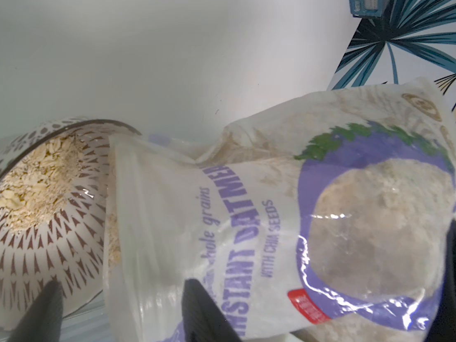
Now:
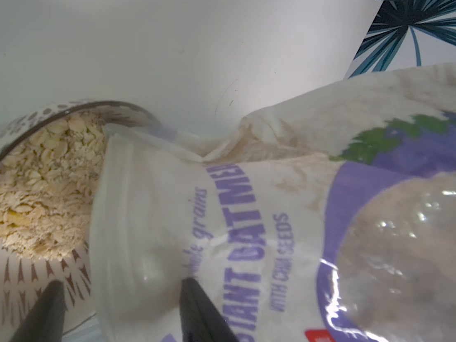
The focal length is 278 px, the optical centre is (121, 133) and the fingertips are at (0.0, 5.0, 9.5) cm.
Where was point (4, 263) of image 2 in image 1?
[10, 258]
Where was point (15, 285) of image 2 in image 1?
[20, 277]
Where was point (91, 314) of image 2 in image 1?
[86, 301]
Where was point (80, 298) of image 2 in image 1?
[77, 288]
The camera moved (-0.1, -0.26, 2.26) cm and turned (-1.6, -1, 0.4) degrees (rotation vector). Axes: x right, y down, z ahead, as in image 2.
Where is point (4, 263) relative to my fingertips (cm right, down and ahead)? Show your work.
In image 1: (10, 258)
Lens distortion: small
Without the rotation = (10, 258) rotated by (1.6, 1, -0.4) degrees = (18, 249)
Parallax in x = 18 - 4 = 14 px
Pixels from centre = 18 - 121 = -103 px
Depth = (focal length * move right - pixels from centre * move ahead) / parallax = (278 * (-0.1) - (-103) * 2.26) / 14 = (-27.8 - (-232.78)) / 14 = 204.98 / 14 = 14.6 cm
Right of the camera ~ -6.1 cm
Down from the camera ~ 6.4 cm
From the fingertips = (right, down, depth) - fingertips = (-6.1, 6.4, 14.6) - (0.0, 5.0, 9.5) = (-6.1, 1.4, 5.1) cm
Would closing now pinch that exact spot? no
